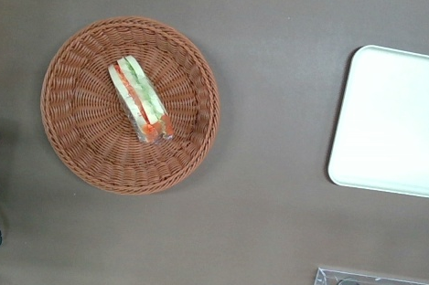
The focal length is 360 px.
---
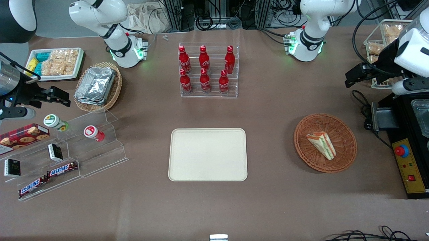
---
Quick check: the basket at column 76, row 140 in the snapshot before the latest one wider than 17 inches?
No.

